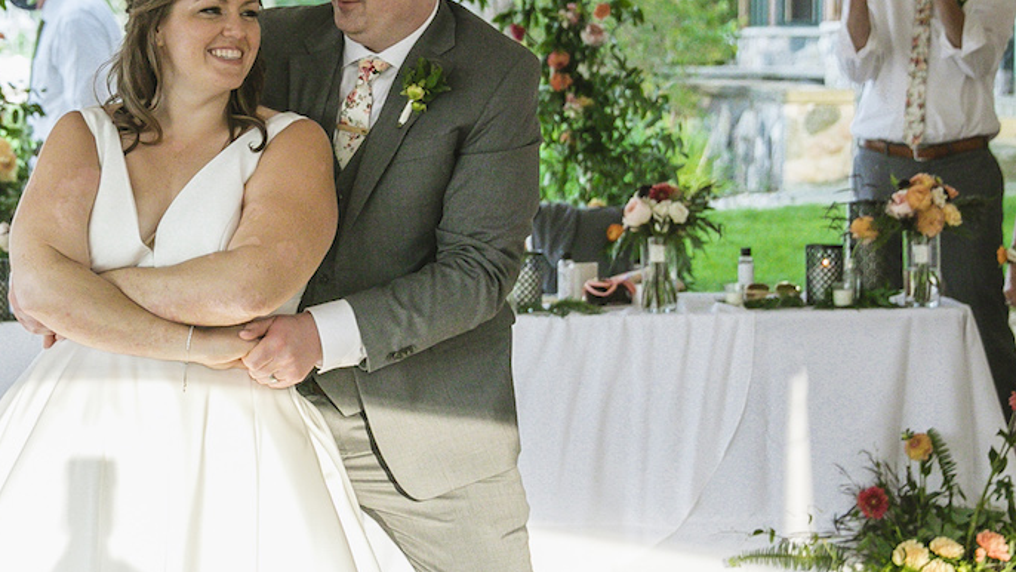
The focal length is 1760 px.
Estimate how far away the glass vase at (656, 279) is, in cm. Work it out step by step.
Endpoints: (658, 239), (658, 312)
Real span ≈ 22.4 cm
Apparent span = 312 - 239 = 73 px
Distance = focal length · real span / apparent span = 1760 · 22.4 / 73 = 540.1 cm
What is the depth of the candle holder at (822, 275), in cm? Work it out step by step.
Endpoints: (824, 243), (824, 307)
Real span ≈ 19.7 cm
Apparent span = 307 - 243 = 64 px
Distance = focal length · real span / apparent span = 1760 · 19.7 / 64 = 541.8 cm
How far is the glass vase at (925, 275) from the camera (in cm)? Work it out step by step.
Endpoints: (921, 234), (922, 307)
Real span ≈ 22.0 cm
Apparent span = √((922 - 921)² + (307 - 234)²) = 73 px
Distance = focal length · real span / apparent span = 1760 · 22.0 / 73 = 530.4 cm
